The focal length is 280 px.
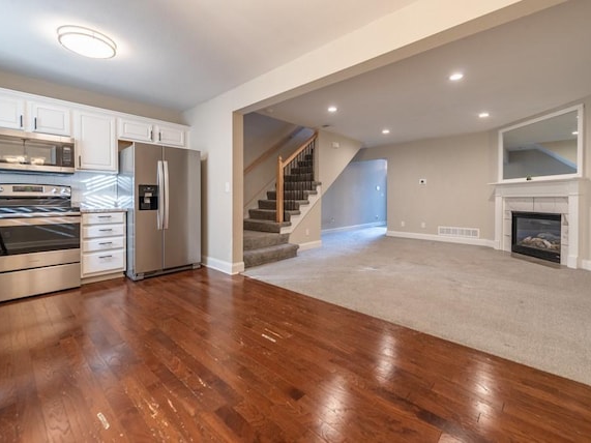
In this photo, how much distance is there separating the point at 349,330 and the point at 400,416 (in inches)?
36.6

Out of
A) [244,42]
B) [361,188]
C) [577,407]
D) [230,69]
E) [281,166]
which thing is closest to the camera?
[577,407]

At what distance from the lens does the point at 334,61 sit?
2667mm

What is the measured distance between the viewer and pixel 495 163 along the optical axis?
237 inches

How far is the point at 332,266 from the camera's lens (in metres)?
4.43

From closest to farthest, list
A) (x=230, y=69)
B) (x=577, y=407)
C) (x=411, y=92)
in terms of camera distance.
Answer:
(x=577, y=407)
(x=230, y=69)
(x=411, y=92)

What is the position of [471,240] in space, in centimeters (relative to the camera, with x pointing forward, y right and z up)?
(651, 406, -44)

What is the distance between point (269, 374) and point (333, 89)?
3.52 meters

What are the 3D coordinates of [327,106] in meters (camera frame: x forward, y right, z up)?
(4.52, 0.52, 1.86)

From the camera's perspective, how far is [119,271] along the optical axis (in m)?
3.75

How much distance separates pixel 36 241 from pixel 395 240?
6665mm

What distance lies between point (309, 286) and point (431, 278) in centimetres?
166

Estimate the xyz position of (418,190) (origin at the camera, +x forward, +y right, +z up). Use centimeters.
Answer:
(736, 322, 80)

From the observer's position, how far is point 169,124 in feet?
14.3

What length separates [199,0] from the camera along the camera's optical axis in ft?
6.95

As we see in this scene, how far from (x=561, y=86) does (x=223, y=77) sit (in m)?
4.51

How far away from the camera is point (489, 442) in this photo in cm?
124

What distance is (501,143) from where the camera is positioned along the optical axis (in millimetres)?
5861

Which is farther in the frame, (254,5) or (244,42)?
(244,42)

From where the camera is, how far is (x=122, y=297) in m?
3.02

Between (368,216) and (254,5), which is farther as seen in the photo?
(368,216)

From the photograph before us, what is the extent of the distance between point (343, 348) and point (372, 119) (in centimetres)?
447

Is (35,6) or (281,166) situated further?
(281,166)
